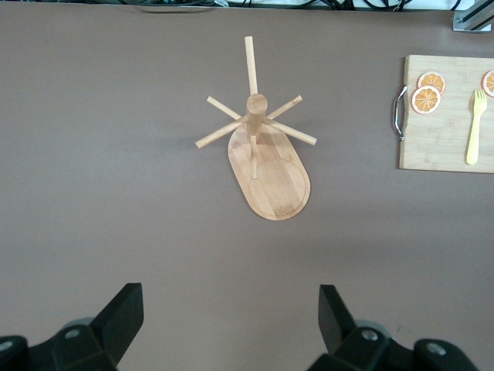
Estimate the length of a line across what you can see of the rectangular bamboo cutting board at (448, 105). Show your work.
Actual size ≈ 23.6 cm
Edges: (446, 170), (451, 57)
Apparent size = sqrt((451 - 446)^2 + (170 - 57)^2) = 113 px
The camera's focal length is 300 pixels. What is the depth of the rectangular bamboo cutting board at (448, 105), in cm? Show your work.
Depth = focal length * actual size / apparent size = 300 * 23.6 / 113 = 62.7 cm
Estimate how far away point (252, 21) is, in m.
0.63
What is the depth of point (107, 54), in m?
0.62
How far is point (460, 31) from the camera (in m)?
0.63
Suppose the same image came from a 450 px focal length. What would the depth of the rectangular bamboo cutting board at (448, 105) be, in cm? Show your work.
Depth = focal length * actual size / apparent size = 450 * 23.6 / 113 = 94.0 cm
